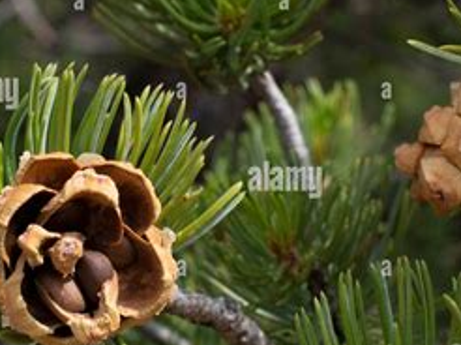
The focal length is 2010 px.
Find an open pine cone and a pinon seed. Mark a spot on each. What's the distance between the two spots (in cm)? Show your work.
Open pine cone: at (77, 250), depth: about 50.0 cm
Pinon seed: at (92, 272), depth: about 50.5 cm
Offset in the image plane: about 0.7 cm
Depth offset = 50.5 - 50.0 = 0.5 cm
Total distance = sqrt(offset in the image plane^2 + depth offset^2) = sqrt(0.7^2 + 0.5^2) = 0.9 cm
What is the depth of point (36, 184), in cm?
50.0
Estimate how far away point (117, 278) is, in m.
0.509
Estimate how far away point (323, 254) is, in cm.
61.3
